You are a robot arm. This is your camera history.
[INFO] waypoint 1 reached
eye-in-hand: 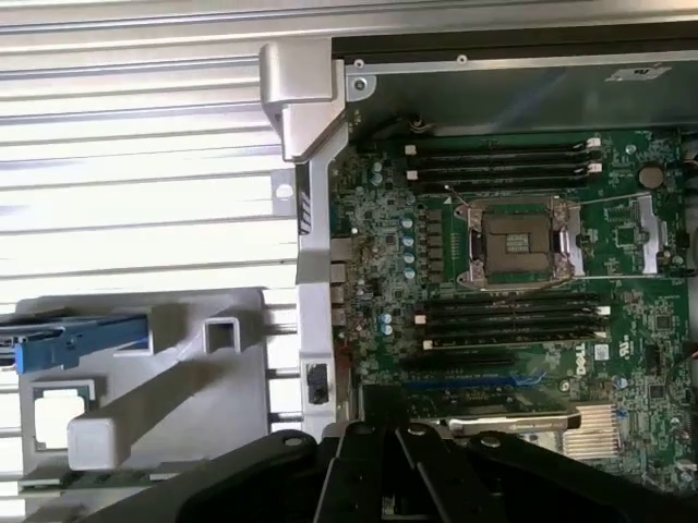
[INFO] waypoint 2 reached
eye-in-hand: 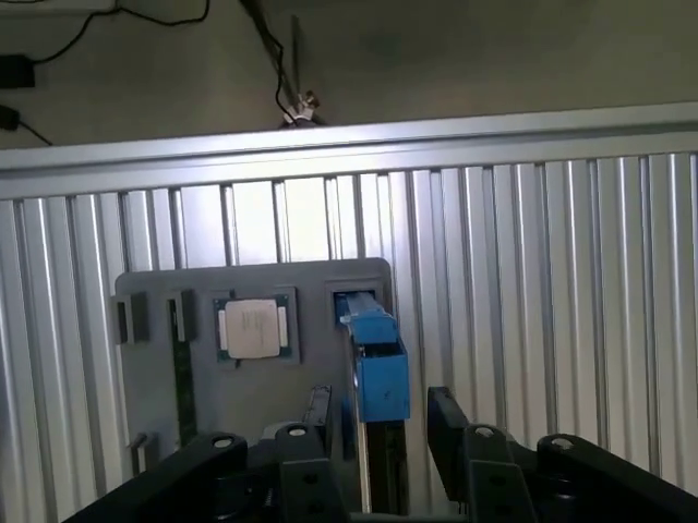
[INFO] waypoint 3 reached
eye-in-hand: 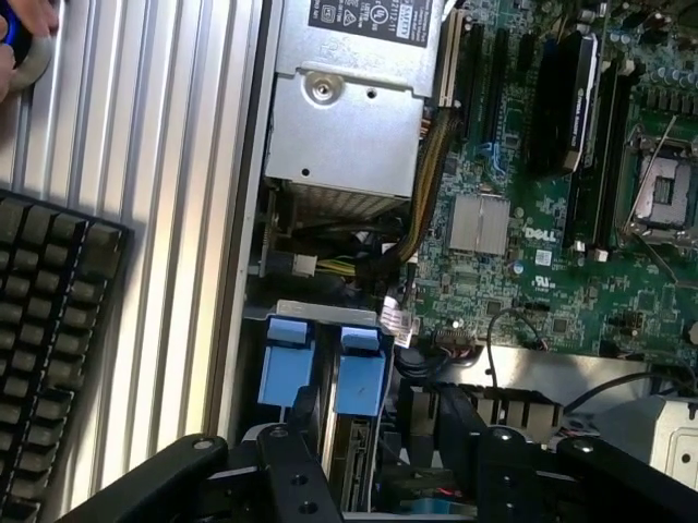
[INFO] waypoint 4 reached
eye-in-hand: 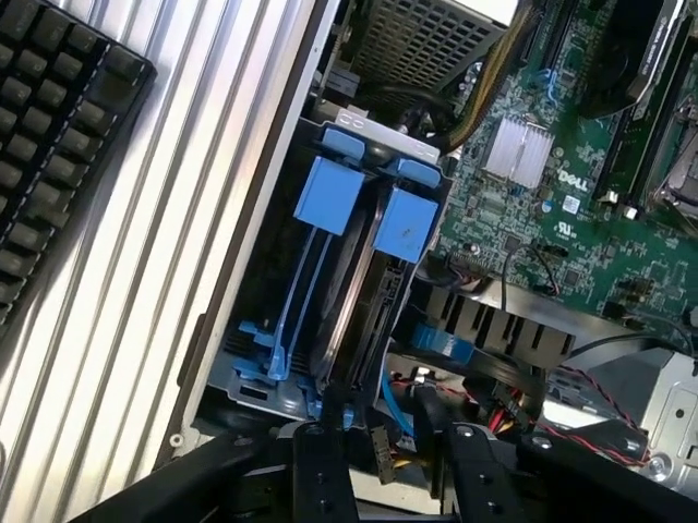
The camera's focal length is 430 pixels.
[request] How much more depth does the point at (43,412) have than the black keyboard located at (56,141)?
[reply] 4.9 centimeters
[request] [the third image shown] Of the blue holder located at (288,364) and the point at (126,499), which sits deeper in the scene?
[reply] the blue holder located at (288,364)
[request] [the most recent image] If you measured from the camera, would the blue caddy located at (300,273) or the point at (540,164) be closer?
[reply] the blue caddy located at (300,273)
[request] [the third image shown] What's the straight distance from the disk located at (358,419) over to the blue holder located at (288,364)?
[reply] 4.3 centimeters
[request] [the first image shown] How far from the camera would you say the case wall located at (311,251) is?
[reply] 22.2 centimeters
